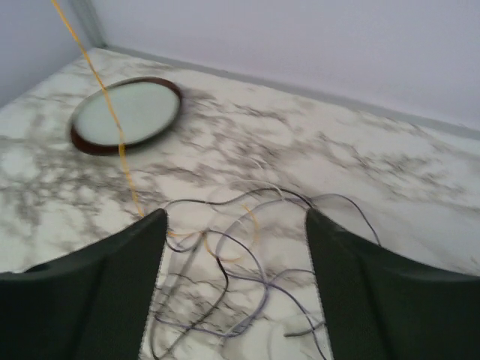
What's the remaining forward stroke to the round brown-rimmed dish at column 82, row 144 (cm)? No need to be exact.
26
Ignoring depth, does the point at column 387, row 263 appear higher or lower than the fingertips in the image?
lower
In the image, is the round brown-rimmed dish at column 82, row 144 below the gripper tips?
no
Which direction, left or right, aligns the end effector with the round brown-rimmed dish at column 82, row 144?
left
